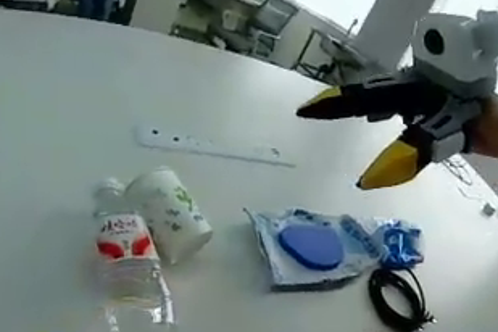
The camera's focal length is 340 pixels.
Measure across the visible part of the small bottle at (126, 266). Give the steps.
Physical size ≈ 5.1 cm
Opposite edges: (98, 271), (159, 261)
Apparent size = √((159 - 98)² + (271 - 261)²) = 62 px
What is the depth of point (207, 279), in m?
0.343
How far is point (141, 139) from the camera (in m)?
0.481
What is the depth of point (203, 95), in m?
0.683
